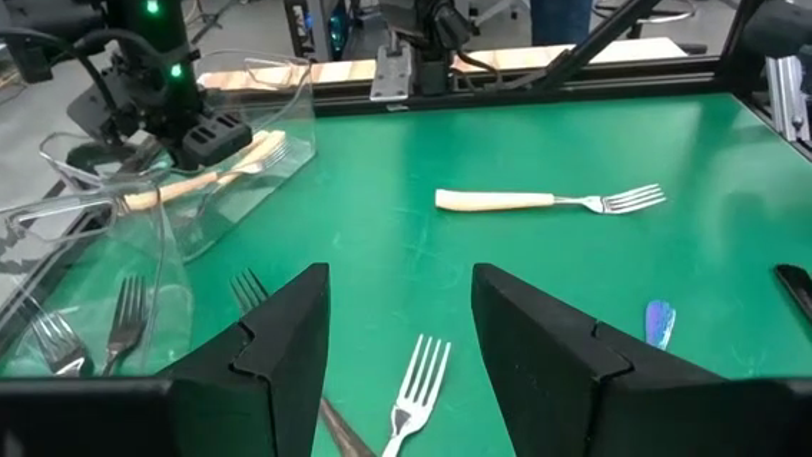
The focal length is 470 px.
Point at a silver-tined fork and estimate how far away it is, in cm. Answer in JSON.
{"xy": [418, 386], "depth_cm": 31.0}
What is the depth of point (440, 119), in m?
0.574
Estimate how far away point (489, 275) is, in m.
0.097
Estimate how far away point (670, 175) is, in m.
0.444
